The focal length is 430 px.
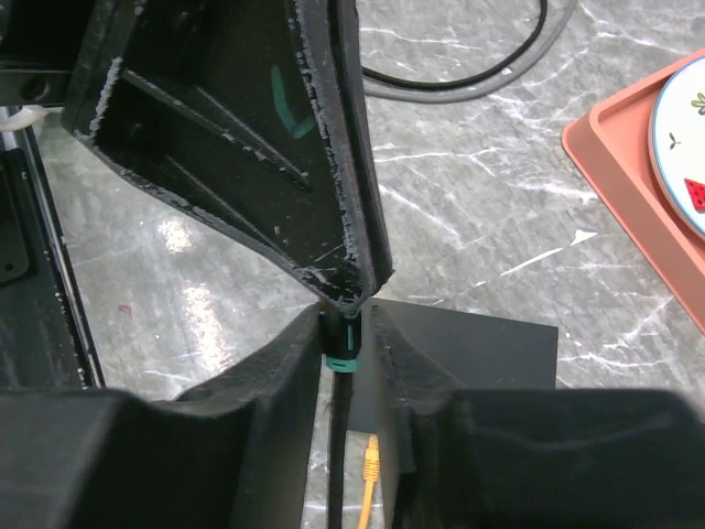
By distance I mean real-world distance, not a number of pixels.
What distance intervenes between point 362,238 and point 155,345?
0.292 metres

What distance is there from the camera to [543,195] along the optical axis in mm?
393

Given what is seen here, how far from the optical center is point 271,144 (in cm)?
10.8

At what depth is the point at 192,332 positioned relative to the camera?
1.144 ft

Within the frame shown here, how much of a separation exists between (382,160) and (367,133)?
0.279 meters

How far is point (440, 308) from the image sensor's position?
0.364 metres

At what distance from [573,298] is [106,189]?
1.363 ft

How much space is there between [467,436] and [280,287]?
33.8 centimetres

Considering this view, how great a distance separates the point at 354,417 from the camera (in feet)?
1.037

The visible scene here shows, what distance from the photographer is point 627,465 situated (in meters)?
0.031

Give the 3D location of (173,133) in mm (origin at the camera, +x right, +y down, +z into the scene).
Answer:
(-49, -34, 114)

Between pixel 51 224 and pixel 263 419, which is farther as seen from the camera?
pixel 51 224

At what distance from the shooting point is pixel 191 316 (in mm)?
352

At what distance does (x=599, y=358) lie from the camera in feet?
1.183

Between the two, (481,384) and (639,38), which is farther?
(639,38)

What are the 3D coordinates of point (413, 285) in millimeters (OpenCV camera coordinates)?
(45, 20, 367)

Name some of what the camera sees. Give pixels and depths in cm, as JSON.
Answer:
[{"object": "plug", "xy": [345, 343], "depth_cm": 13.5}]

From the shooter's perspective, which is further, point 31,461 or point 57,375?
point 57,375
